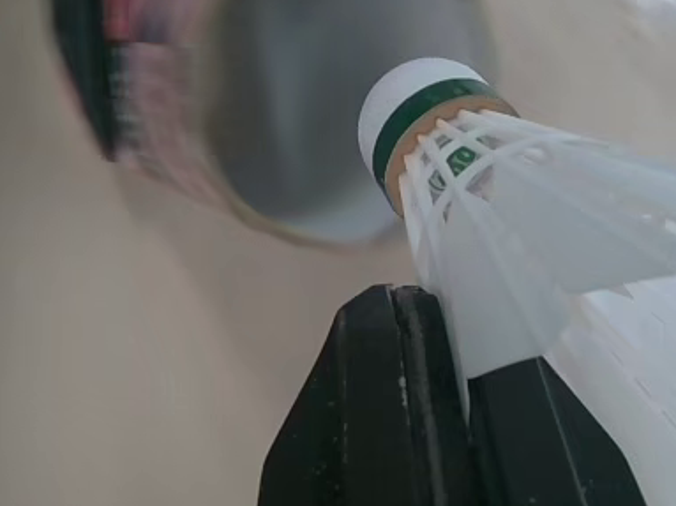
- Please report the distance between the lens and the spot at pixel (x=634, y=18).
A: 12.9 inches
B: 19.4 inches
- B
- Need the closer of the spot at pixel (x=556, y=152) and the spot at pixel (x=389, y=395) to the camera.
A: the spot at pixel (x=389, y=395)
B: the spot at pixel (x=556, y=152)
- A
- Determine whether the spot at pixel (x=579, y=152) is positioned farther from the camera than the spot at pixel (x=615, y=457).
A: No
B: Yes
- B
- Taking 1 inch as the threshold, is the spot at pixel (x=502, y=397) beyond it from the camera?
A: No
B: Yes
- B
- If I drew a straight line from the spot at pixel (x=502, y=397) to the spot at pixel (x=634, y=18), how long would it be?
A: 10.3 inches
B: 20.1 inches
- B
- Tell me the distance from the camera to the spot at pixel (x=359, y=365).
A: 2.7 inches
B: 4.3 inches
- A
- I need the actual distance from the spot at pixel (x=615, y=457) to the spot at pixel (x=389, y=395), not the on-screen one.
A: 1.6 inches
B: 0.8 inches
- B
